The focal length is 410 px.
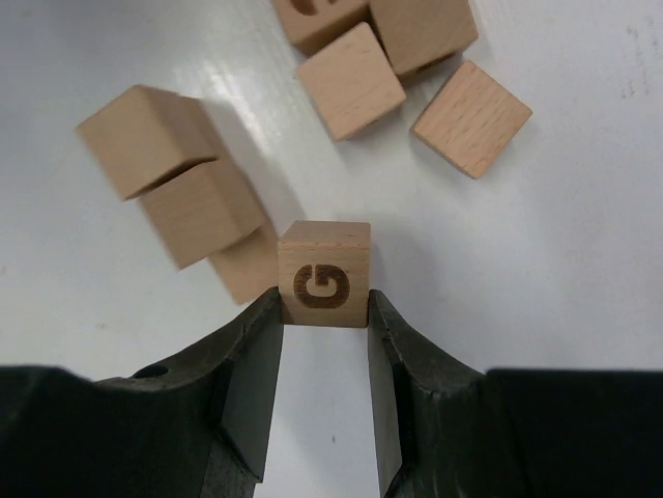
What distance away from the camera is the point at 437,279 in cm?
18.9

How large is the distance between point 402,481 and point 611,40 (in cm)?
17.5

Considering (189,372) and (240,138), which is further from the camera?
(240,138)

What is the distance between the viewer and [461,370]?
0.08m

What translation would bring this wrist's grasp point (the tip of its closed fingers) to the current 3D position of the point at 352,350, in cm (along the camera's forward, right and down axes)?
(5.4, 1.2, 3.3)

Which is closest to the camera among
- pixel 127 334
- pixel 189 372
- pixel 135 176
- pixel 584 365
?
pixel 189 372

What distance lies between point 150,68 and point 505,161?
158mm

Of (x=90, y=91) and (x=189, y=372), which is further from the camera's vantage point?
(x=90, y=91)

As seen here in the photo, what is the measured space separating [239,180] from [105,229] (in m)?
0.08

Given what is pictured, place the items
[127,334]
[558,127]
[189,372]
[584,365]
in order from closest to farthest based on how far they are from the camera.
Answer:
[189,372]
[558,127]
[584,365]
[127,334]

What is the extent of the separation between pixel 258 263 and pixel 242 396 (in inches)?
3.76

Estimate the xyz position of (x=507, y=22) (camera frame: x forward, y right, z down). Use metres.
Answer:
(0.158, 0.065, -0.088)

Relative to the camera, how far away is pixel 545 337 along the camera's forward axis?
191mm

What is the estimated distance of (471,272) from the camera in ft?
0.61

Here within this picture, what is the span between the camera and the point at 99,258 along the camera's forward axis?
0.20m

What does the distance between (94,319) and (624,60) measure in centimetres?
27.1

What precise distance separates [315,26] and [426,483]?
0.14 metres

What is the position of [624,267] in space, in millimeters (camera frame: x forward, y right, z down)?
(179, 126, 9)

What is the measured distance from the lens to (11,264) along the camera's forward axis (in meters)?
0.21

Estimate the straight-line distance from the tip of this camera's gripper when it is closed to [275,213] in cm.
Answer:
5.7

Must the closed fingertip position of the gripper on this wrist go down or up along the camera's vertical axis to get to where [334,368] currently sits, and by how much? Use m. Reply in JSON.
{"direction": "down", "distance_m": 0.043}

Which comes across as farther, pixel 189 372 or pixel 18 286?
pixel 18 286

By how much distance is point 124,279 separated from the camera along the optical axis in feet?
0.67

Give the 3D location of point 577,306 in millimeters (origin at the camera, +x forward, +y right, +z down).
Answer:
(186, 109, 27)

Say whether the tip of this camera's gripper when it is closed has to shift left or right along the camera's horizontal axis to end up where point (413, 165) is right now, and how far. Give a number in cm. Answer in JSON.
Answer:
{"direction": "right", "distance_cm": 3.7}

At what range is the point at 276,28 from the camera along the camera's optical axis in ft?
0.55

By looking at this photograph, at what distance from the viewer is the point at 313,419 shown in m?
0.22
